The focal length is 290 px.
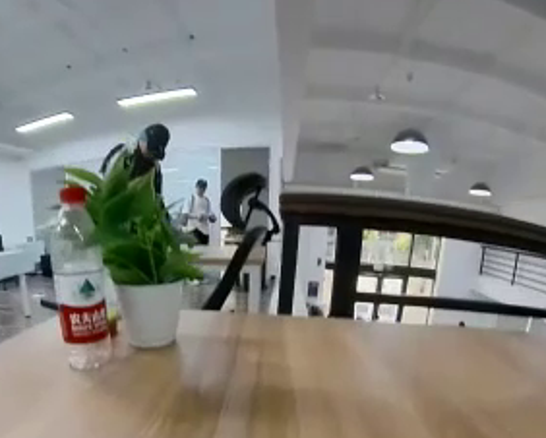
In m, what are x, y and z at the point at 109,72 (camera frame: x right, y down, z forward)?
(-2.649, -2.707, 4.728)

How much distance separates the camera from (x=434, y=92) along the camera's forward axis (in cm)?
509.9

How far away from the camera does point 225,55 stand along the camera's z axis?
469.2cm

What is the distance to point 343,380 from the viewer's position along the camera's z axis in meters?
0.33

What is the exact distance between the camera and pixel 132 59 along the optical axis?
4.51m

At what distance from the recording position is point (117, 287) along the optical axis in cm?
36.7

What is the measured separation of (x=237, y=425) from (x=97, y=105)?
265.47 inches

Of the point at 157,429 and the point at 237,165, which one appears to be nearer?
the point at 157,429

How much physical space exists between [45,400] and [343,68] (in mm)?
5512

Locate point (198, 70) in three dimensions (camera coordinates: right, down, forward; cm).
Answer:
(-117.0, -258.0, 502.8)

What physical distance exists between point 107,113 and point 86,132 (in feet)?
2.01

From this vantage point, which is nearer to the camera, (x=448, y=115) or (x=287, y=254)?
(x=287, y=254)

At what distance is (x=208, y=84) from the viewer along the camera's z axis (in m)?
5.41

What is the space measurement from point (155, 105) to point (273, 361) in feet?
19.80

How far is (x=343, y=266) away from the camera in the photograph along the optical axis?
727 mm

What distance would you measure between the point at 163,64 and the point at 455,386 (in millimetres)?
5625

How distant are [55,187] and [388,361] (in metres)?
7.24

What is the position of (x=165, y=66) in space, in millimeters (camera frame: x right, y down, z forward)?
(-1677, -2647, 4841)

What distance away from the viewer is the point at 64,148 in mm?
5567

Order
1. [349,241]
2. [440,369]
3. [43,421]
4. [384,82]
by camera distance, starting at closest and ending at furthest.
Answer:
[43,421] < [440,369] < [349,241] < [384,82]

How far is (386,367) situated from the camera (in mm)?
371

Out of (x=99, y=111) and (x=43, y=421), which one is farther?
(x=99, y=111)

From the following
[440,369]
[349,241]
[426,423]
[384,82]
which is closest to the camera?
[426,423]
